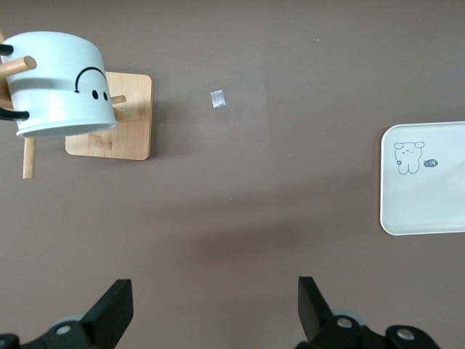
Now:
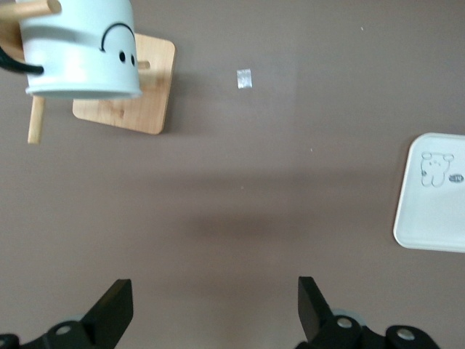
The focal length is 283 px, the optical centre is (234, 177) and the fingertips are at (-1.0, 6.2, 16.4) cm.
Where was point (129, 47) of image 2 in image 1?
[101, 86]
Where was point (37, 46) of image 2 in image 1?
[22, 95]
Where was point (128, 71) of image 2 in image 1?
[102, 106]
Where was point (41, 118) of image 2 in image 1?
[33, 156]
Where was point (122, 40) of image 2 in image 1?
[93, 81]
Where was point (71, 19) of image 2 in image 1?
[47, 70]
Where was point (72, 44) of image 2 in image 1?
[50, 90]
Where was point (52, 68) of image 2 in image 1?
[36, 112]
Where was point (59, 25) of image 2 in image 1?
[38, 76]
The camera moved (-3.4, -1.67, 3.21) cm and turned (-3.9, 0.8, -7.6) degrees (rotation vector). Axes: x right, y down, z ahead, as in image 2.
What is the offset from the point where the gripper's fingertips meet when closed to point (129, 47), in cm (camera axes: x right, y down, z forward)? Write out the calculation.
Same point in image 1: (101, 86)
Lens distortion: small
Corrected for the turn = (101, 86) rotated by (3.9, -0.8, 7.6) degrees = (107, 46)
Shift in x = 107 − 129 = -22 px
Pixels from centre = 107 − 234 = -127 px
Depth = (focal length × move right − pixels from centre × move ahead) / shift = (283 × (-3.4) − (-127) × 3.21) / (-22) = (-962.2 − (-407.67)) / (-22) = -554.53 / (-22) = 25.2 cm
Right of the camera ≈ -9.5 cm
Down from the camera ≈ -11.7 cm
From the fingertips = (right, down, depth) − fingertips = (-9.5, -11.7, 25.2) − (-1.0, 6.2, 16.4) = (-8.5, -17.9, 8.8) cm
Is that point where the fingertips would close? no
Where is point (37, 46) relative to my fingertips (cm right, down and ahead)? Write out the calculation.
Same point in image 1: (22, 95)
Lens distortion: small, but there's too little parallax to triangulate reliably
Estimated depth ≈ 21.3 cm
Right of the camera ≈ -15.1 cm
Down from the camera ≈ -10.0 cm
From the fingertips = (right, down, depth) − fingertips = (-15.1, -10.0, 21.3) − (-1.0, 6.2, 16.4) = (-14.1, -16.2, 4.9) cm
Is that point where the fingertips would close? no
